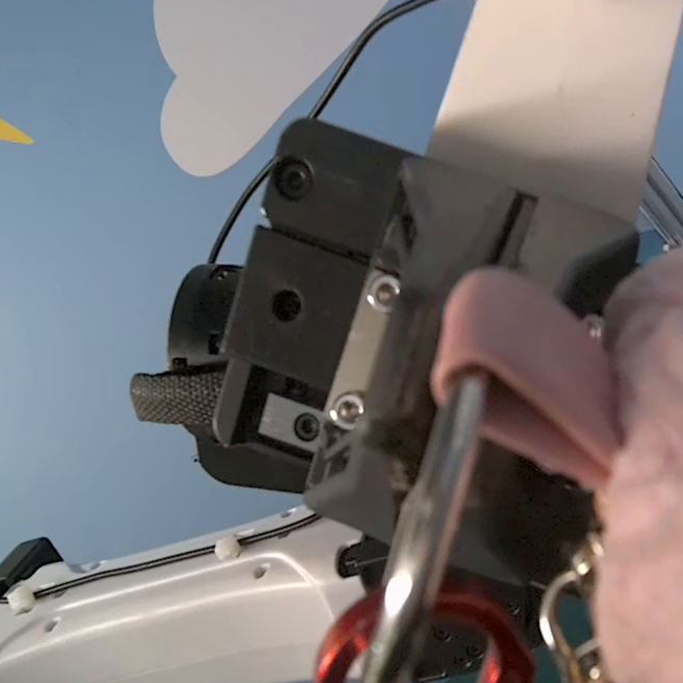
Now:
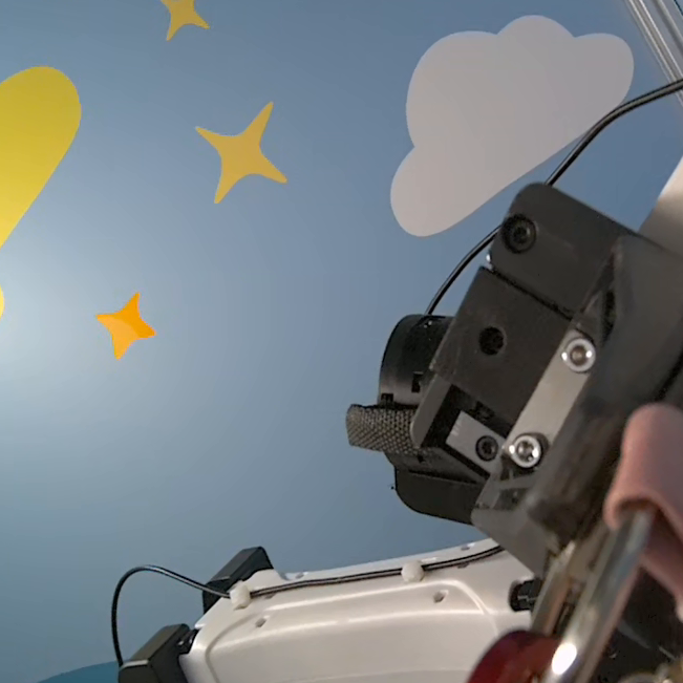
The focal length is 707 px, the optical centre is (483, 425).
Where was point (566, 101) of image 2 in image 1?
out of view
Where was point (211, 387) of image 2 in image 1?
[2, 394]
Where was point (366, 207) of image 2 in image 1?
[130, 154]
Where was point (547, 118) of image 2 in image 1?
[316, 19]
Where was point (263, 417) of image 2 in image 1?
[73, 413]
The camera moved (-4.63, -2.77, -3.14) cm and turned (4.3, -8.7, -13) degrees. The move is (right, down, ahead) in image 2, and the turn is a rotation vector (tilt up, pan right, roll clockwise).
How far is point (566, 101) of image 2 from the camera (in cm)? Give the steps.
In image 1: out of view, so can't triangulate
Depth by eye ≈ 80.9 cm
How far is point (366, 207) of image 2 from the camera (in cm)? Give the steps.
In image 1: (130, 154)
Lens distortion: small, but non-square pixels can throw off triangulation
Depth by eye ≈ 79.2 cm
